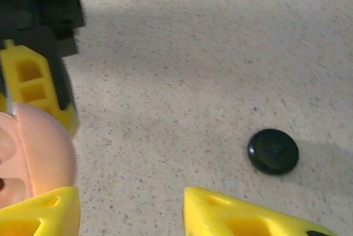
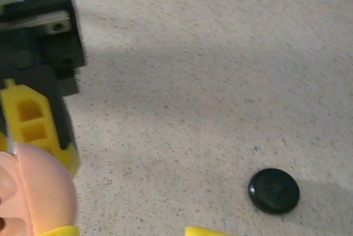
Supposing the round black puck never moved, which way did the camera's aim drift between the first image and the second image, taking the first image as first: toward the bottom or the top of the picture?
the top
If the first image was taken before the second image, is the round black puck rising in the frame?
no
